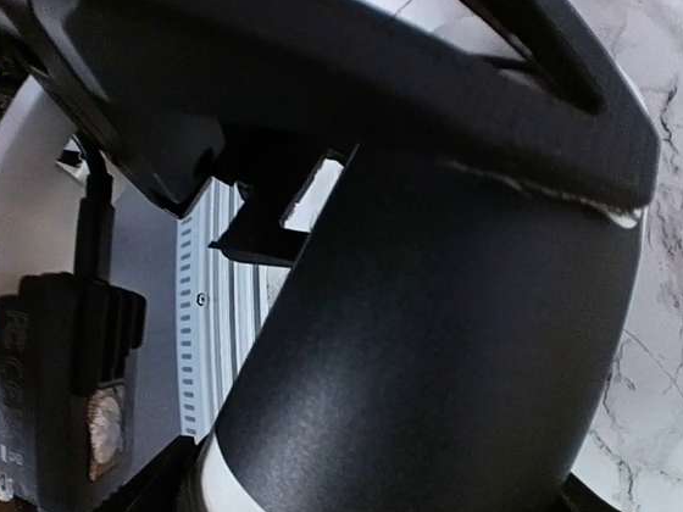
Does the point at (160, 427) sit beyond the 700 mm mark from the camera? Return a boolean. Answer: false
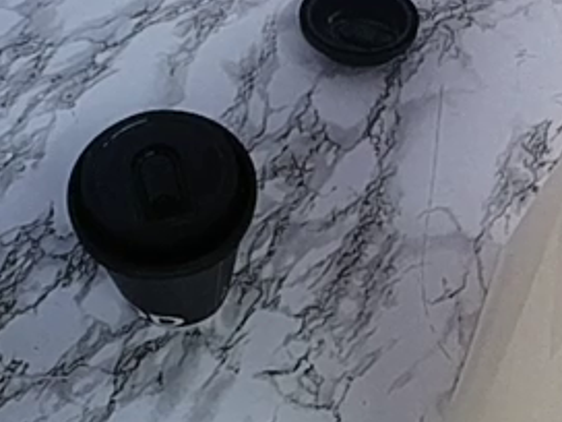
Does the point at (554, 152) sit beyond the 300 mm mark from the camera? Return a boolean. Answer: true
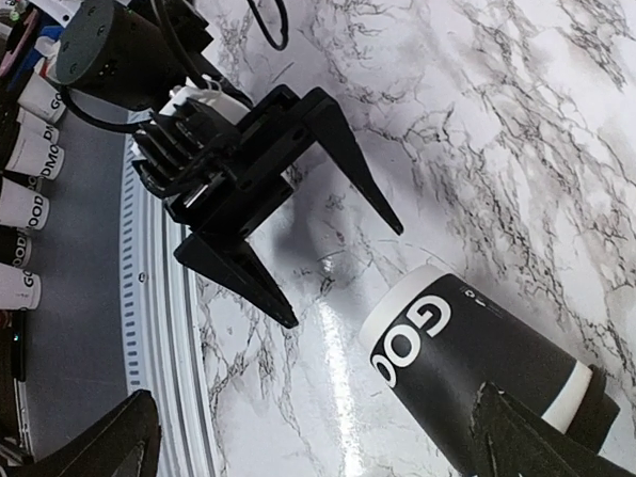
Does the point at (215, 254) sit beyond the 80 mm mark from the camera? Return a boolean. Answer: true
